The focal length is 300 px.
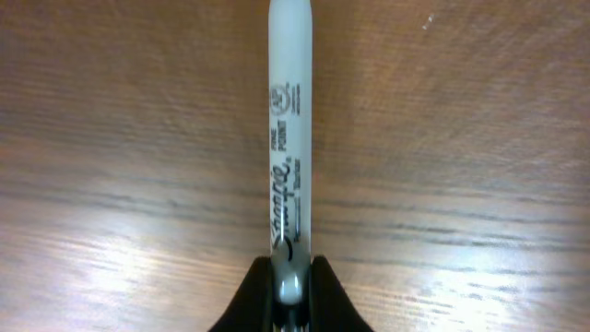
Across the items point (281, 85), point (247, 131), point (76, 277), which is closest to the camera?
point (281, 85)

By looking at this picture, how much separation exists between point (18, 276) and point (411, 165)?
0.509ft

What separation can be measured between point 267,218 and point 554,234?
0.306 ft

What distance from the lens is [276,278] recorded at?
82mm

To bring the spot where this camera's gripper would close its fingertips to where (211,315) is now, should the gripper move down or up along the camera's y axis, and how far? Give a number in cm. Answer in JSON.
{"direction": "down", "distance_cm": 2.4}

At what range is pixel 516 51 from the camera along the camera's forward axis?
0.271ft

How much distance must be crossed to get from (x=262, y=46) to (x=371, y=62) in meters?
0.032

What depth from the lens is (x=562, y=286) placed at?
100mm

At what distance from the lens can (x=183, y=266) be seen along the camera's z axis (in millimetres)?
110

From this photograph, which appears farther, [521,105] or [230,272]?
[230,272]

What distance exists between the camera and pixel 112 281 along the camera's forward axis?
0.115 m

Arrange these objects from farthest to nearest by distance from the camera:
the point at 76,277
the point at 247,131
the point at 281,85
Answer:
the point at 76,277
the point at 247,131
the point at 281,85

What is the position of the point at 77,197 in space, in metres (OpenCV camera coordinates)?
(-0.079, 0.011, 0.107)

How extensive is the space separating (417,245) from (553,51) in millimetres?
69

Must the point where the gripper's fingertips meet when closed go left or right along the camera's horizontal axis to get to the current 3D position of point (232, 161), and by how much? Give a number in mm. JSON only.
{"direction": "left", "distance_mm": 20}

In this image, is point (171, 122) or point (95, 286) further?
point (95, 286)

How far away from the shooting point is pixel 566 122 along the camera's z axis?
0.086 m

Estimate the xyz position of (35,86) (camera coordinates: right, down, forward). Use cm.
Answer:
(-8.5, -2.6, 9.7)

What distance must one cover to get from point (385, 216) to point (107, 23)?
0.106m

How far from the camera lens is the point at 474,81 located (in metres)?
0.086

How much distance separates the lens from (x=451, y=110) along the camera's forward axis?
0.290ft

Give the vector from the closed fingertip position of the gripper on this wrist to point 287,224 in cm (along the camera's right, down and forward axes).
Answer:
(-0.1, -1.9, -1.6)

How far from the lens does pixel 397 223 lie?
9.9cm

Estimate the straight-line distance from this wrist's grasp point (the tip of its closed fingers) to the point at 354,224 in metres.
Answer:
0.026

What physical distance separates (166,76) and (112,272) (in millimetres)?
78

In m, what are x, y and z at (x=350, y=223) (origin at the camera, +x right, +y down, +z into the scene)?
(0.018, 0.019, 0.100)
